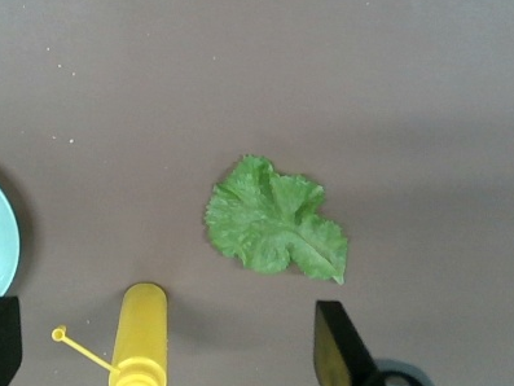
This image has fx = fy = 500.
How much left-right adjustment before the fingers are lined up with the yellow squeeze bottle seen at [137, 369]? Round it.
4 cm left or so.
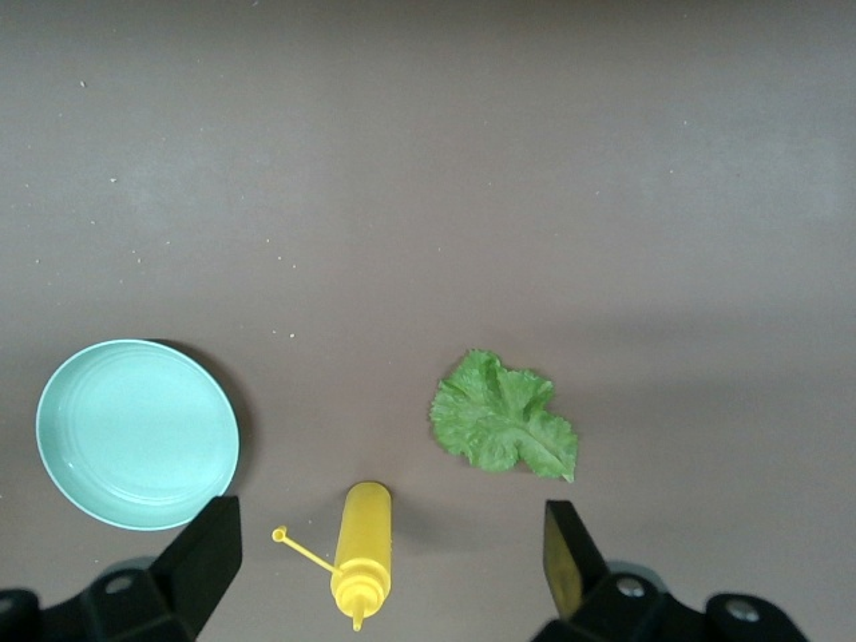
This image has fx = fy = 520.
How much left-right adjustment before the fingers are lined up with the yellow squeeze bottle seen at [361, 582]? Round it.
4 cm left or so.
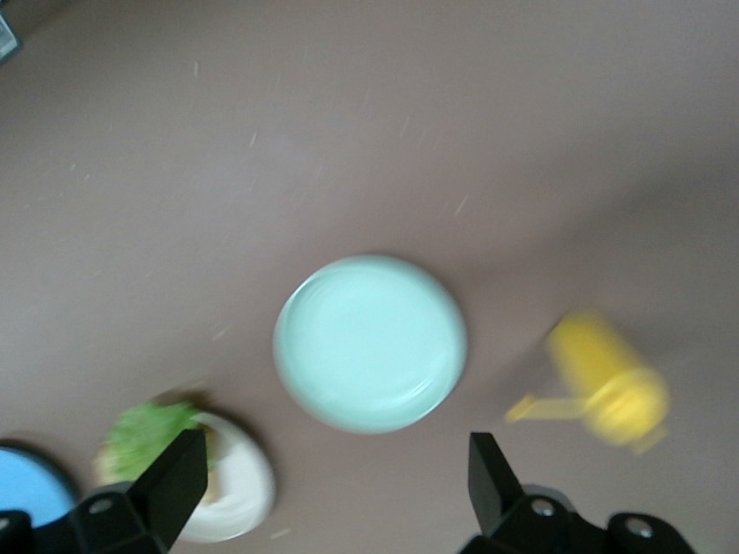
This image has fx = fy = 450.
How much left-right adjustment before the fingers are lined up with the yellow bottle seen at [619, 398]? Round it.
20 cm right or so.
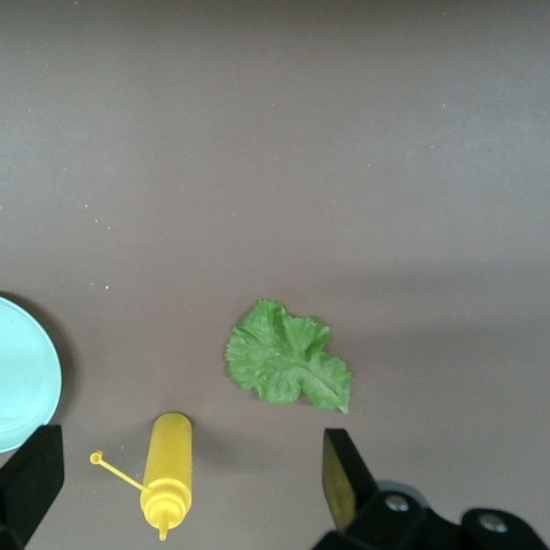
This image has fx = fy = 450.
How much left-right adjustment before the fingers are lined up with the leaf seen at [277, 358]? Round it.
7 cm right or so.
